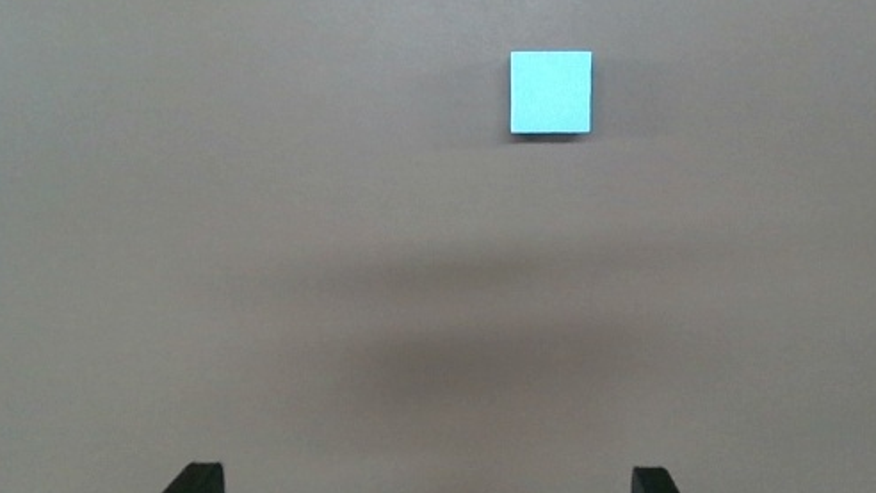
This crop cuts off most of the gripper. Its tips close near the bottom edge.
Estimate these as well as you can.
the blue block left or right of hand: Right
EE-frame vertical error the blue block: 13.6 cm up
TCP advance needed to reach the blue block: 37.3 cm
